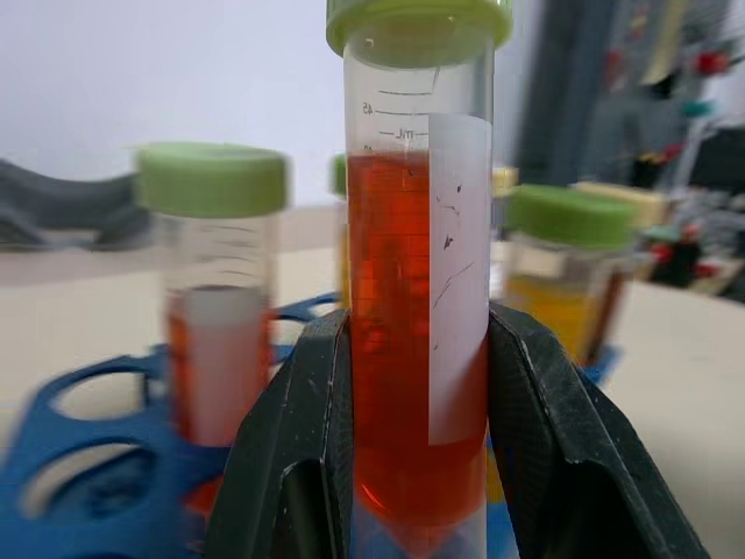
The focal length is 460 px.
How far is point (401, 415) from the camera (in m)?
0.080
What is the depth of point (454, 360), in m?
0.078
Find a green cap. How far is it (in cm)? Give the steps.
Pixel: (187, 179)
Opposite edges: (138, 177), (285, 184)
Span in the image = √((285 - 138)² + (184 - 177)²) = 147 px
Physical span ≈ 3.3 cm
Distance from the camera = focal length · physical span / span in the image = 460 · 3.3 / 147 = 10.3 cm
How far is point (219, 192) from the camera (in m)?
0.101
